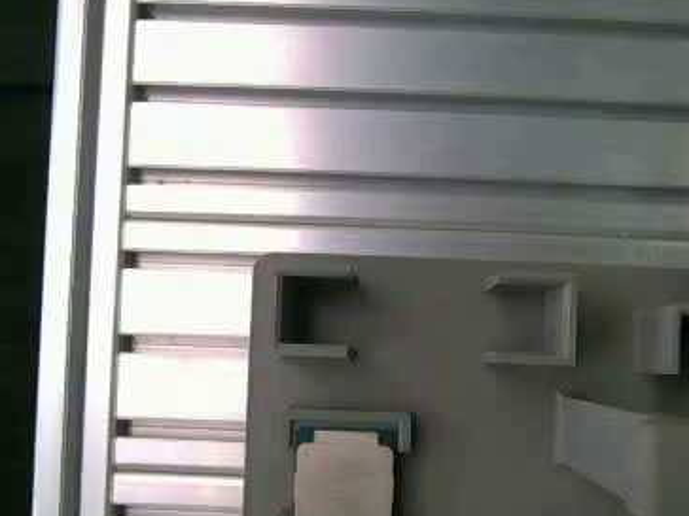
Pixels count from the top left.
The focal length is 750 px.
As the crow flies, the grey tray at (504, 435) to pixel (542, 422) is 0.7 in.
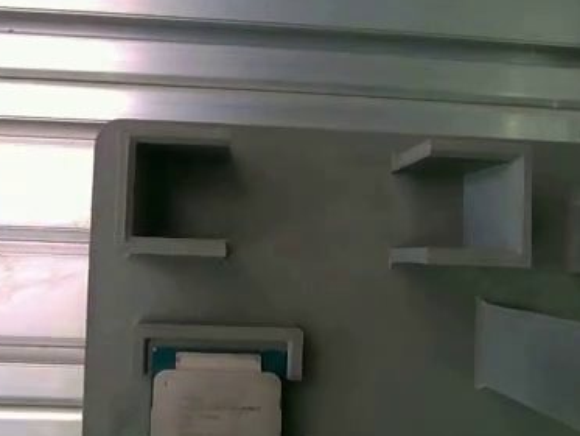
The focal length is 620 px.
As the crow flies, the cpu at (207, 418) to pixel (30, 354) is 2.8 in.
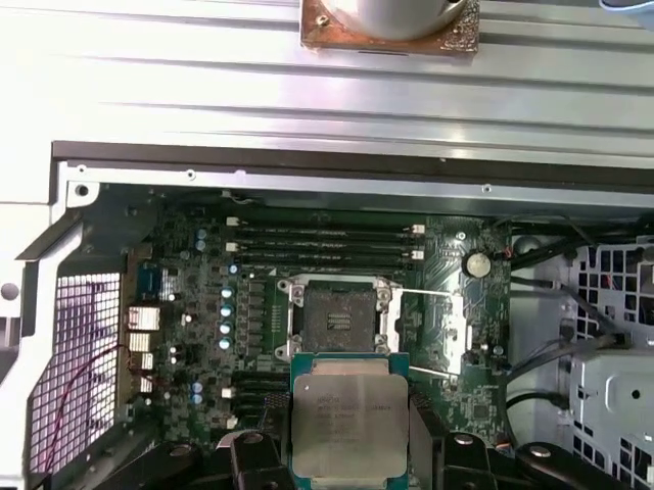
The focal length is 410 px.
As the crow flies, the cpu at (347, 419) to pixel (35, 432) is 6.7 in.
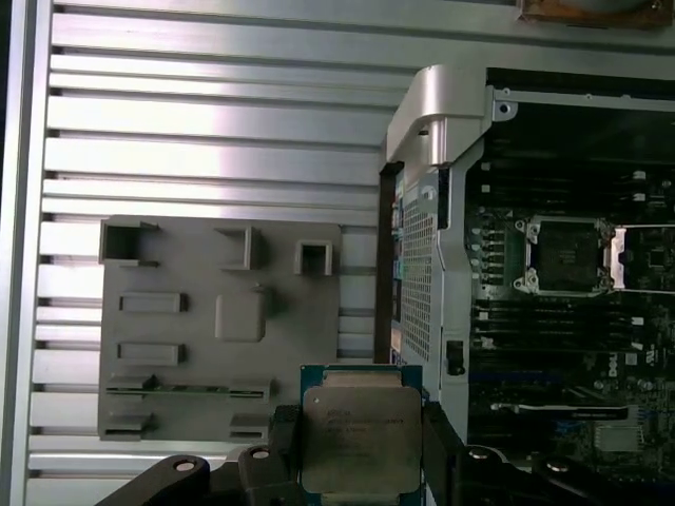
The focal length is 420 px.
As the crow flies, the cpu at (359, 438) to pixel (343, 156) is 12.0 in.
